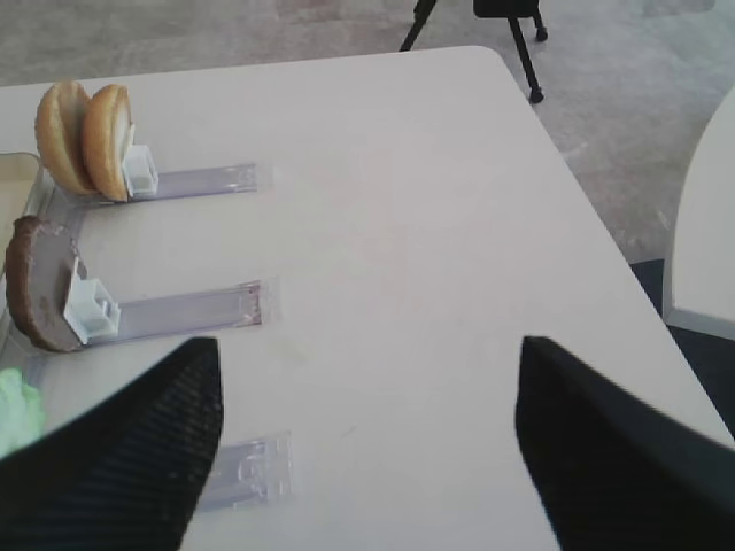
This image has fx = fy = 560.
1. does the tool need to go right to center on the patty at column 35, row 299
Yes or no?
No
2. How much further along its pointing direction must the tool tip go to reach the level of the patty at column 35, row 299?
About 19.5 centimetres.
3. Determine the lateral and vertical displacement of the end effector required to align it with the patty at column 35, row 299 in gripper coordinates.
Left: 19.5 centimetres; down: 7.6 centimetres.
